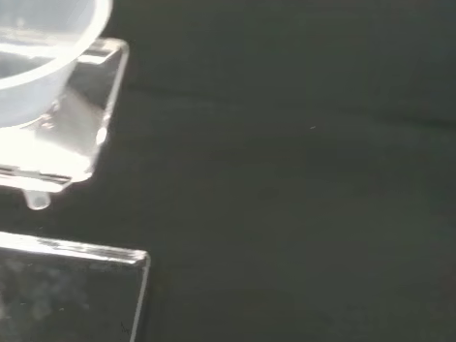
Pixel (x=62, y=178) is 18.2 cm above the work surface.
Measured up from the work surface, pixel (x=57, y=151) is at 18.4 cm.
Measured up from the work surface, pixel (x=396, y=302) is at 0.0 cm.
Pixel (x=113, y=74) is 18.4 cm above the work surface.
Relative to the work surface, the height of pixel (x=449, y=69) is 0.0 cm.
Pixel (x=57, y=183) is 18.2 cm above the work surface.
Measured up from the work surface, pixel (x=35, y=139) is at 18.4 cm.
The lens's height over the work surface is 34.1 cm.
